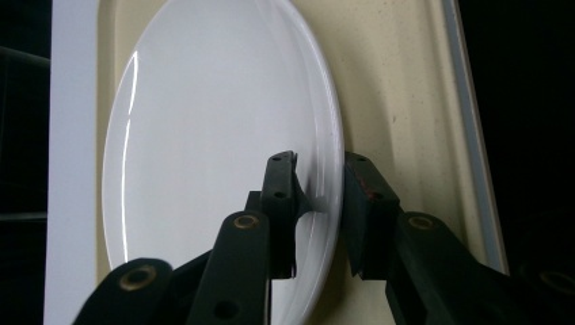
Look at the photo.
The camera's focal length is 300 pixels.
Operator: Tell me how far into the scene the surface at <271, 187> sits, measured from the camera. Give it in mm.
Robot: 82
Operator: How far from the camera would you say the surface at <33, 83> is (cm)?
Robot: 138.2
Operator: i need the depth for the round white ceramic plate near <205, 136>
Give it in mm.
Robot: 173
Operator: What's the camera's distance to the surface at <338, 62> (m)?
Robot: 0.116
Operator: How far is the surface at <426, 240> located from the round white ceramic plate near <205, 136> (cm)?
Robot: 13.9
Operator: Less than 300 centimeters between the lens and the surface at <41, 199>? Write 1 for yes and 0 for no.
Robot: 1
